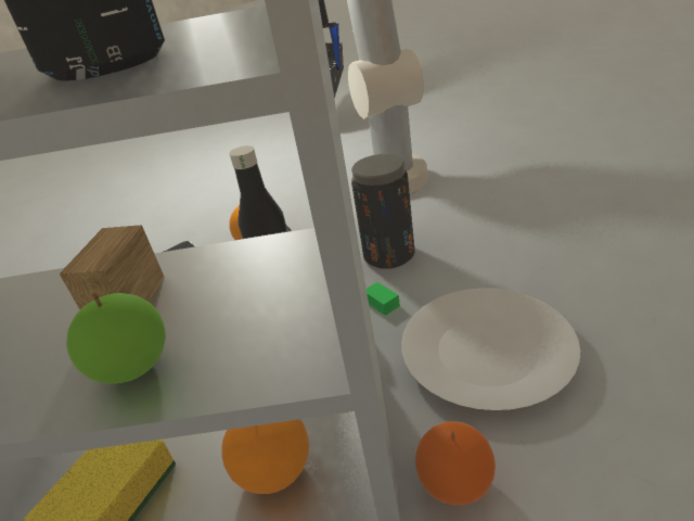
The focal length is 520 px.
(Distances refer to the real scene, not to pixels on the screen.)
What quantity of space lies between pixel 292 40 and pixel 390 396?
447mm

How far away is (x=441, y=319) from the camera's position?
652mm

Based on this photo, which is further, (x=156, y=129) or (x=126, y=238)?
(x=126, y=238)

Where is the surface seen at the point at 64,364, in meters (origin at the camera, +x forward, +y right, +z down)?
(0.381, -0.207, 0.076)

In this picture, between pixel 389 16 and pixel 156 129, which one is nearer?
pixel 156 129

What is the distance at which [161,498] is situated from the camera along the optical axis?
0.496m

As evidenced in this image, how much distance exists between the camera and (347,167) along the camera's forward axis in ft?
3.596

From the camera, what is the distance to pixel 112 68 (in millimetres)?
259

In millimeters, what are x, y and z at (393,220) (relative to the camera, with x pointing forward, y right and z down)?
(724, 64, -55)

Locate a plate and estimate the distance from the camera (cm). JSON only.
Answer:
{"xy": [490, 348], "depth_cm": 60.7}

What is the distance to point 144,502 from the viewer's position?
49.1 centimetres

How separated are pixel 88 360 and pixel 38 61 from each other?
6.86 inches

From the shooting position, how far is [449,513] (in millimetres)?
459

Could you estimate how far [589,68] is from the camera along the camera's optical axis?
1379 mm

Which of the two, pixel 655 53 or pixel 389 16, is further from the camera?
pixel 655 53

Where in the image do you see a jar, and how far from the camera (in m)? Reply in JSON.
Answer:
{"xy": [383, 211], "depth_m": 0.713}

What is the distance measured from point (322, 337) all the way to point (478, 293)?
362 millimetres

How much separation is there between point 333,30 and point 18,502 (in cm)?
103.9

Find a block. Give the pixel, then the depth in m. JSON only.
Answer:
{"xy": [114, 266], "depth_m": 0.389}

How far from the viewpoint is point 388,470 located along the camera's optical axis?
36.1 centimetres
